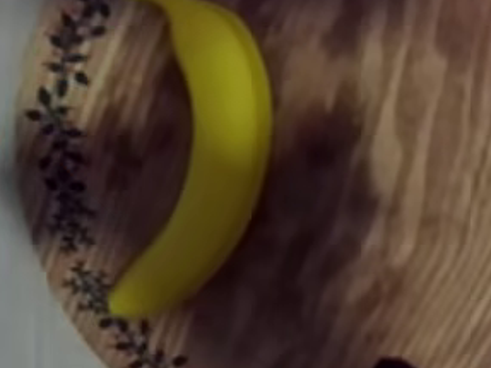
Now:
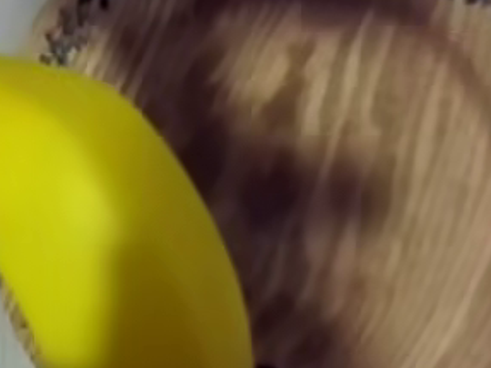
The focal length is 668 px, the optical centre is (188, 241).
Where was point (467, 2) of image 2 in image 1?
out of view
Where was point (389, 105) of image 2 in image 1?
[453, 32]
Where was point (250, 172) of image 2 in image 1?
[311, 105]
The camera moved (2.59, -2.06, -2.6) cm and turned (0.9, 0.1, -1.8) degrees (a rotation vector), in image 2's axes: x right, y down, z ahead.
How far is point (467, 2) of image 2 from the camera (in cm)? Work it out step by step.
Same point in image 1: out of view, so can't triangulate
Depth by eye ≈ 26.8 cm
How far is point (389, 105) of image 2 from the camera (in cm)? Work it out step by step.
Same point in image 1: (453, 32)
Lens distortion: too large to triangulate
Depth by eye ≈ 29.0 cm
